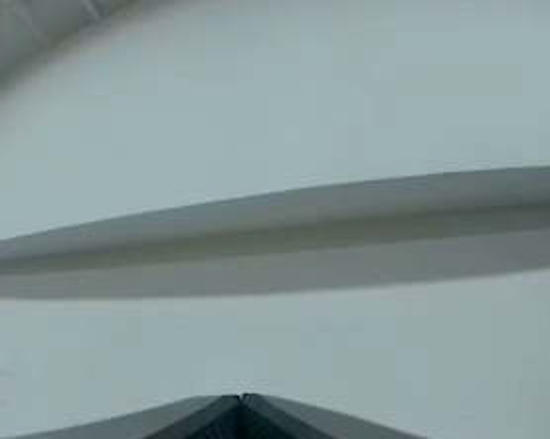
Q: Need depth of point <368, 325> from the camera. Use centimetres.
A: 56.7 cm
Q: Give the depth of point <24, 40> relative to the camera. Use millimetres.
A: 1518 mm
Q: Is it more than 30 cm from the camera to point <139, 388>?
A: yes
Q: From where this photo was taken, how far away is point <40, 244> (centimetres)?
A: 74.6 cm
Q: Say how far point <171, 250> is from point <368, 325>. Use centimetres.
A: 51.2 cm
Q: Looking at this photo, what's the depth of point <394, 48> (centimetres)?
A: 74.1 cm
